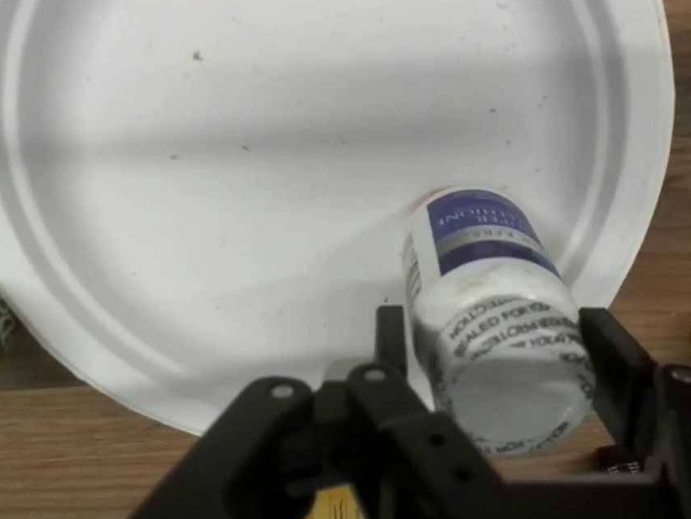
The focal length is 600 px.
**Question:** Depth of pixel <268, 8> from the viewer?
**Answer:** 17.8cm

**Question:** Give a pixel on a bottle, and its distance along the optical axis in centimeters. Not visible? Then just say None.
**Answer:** <483, 234>, 16.5cm

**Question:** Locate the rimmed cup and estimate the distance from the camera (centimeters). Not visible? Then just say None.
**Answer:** None

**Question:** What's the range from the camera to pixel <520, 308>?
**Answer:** 13.9cm

